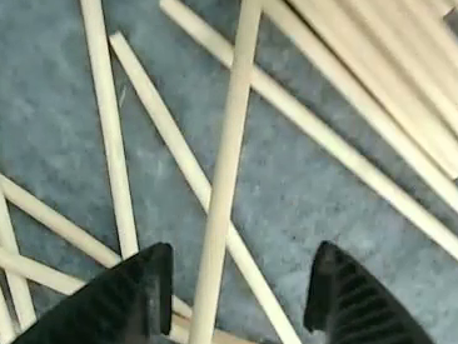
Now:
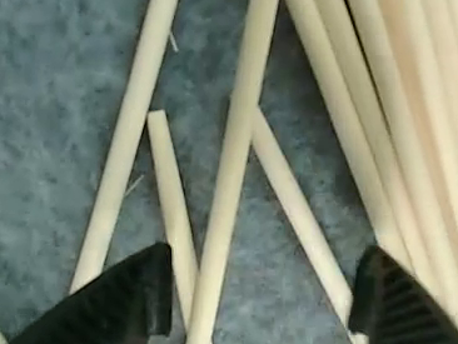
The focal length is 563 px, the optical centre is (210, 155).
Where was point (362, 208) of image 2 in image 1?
[296, 50]
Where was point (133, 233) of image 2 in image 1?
[136, 131]
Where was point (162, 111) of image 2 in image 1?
[119, 34]
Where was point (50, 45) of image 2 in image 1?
[24, 20]
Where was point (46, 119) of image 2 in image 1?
[45, 72]
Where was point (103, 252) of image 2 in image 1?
[121, 150]
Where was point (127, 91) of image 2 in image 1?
[87, 31]
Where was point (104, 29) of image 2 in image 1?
out of view
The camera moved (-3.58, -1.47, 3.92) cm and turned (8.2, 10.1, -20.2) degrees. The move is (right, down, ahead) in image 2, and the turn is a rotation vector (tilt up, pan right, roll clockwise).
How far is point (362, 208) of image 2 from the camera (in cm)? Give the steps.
Match in image 1: (296, 50)
Lens distortion: small
Corrected for the turn = (296, 50) rotated by (-8.2, -10.1, 20.2) degrees = (214, 149)
Shift in x = 214 - 362 = -148 px
Pixels from centre = 214 - 210 = 4 px
Depth = (focal length * move right - pixels from centre * move ahead) / shift = (563 * (-3.58) - 4 * 3.92) / (-148) = (-2015.54 - 15.68) / (-148) = -2031.22 / (-148) = 13.7 cm
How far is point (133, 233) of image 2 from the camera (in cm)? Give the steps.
Match in image 1: (136, 131)
Lens distortion: small
Corrected for the turn = (136, 131) rotated by (-8.2, -10.1, 20.2) degrees = (33, 168)
Shift in x = 33 - 133 = -100 px
Pixels from centre = 33 - 210 = -177 px
Depth = (focal length * move right - pixels from centre * move ahead) / shift = (563 * (-3.58) - (-177) * 3.92) / (-100) = (-2015.54 - (-693.84)) / (-100) = -1321.7 / (-100) = 13.2 cm
